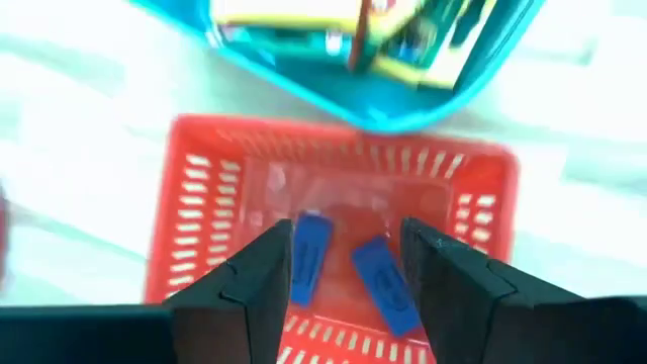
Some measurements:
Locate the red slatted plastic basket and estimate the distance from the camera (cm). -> (202,202), 18.2 cm
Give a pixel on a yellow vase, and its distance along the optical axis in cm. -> yellow vase not visible
